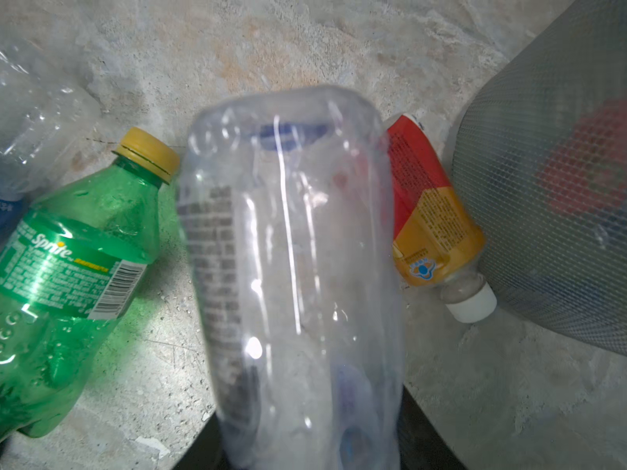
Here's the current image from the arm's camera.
So how much further back is the surface at (169,288) than the surface at (14,430), then? (Unit: cm) Digits only. -> 6
Which is farther out, the surface at (419,438) or the surface at (605,294)? -> surface at (605,294)
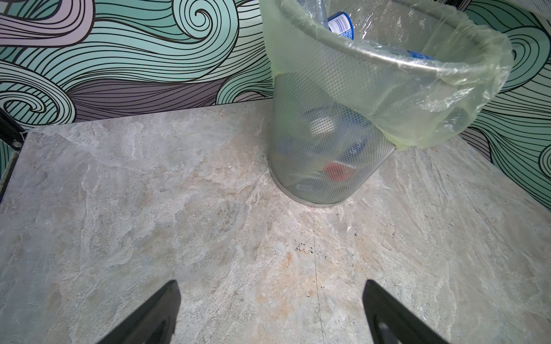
So how much further back is the surface at (315,224) than the surface at (126,330), then? (Unit: cm) Digits only. -> 31
Which is farther out, the surface at (373,294) or the surface at (434,237)? -> surface at (434,237)
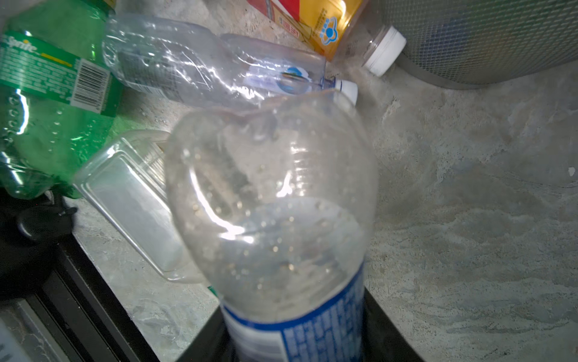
So how much further back is the surface at (414,85) than the surface at (121,183), then? (Unit: cm) Digits only. -> 6
